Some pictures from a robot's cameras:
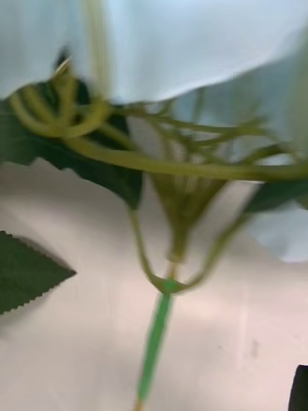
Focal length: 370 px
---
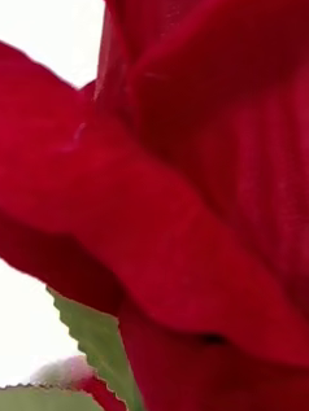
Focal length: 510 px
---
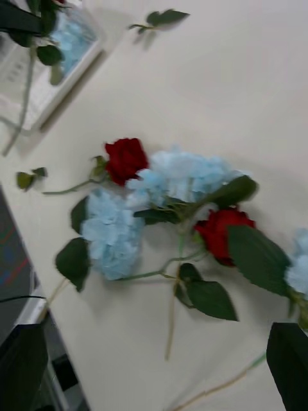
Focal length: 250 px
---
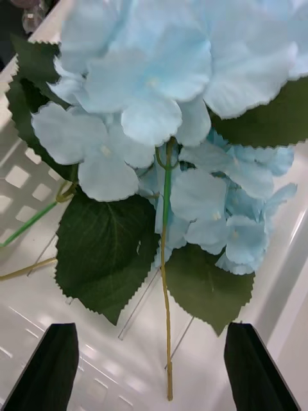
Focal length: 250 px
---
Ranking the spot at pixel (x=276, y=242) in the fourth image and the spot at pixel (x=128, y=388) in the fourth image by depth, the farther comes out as the spot at pixel (x=276, y=242) in the fourth image.
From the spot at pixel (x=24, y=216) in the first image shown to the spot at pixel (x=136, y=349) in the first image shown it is 8 centimeters.
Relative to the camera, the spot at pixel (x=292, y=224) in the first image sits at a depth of 14 centimeters.
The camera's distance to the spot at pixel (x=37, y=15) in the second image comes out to 34 centimeters.
